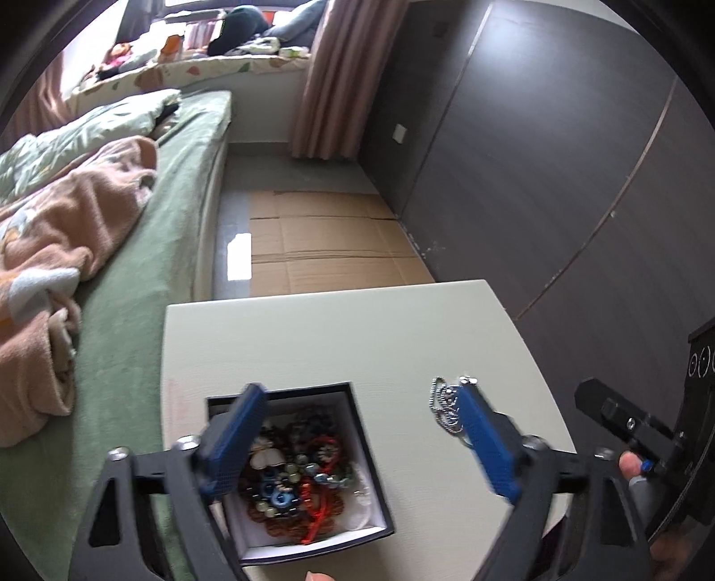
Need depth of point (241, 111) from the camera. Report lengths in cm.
approx. 113.7 centimeters
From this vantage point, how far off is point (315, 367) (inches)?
approx. 10.0 inches
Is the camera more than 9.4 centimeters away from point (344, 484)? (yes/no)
yes
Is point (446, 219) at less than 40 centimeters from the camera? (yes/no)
no
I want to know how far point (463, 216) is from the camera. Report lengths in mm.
approx. 876 millimeters
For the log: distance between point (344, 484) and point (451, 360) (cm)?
approx. 18.5 centimeters
